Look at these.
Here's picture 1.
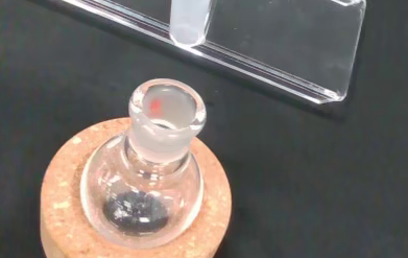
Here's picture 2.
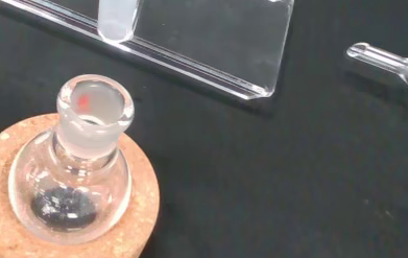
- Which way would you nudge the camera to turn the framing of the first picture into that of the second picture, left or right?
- right
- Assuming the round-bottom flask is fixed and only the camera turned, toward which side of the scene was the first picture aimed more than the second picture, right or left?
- left
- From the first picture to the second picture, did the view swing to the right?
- yes
